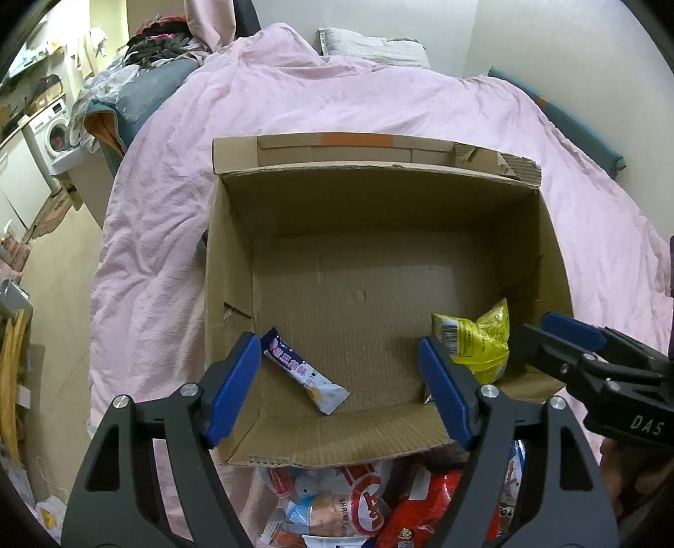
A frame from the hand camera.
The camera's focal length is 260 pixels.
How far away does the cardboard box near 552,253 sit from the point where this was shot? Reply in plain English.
About 0.178 m.
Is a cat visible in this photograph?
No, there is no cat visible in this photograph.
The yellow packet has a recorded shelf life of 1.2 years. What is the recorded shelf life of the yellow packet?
The recorded shelf life of the yellow packet is 1.2 years.
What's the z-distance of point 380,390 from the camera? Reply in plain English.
It's 0.214 m away.
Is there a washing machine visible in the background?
Yes, there is.
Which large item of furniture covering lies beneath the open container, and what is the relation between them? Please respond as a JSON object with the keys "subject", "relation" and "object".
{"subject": "cardboard box", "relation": "on", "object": "pink bedding"}
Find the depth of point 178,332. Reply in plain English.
That's 0.226 m.
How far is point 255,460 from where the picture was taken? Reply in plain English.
The camera is 0.112 m from point 255,460.
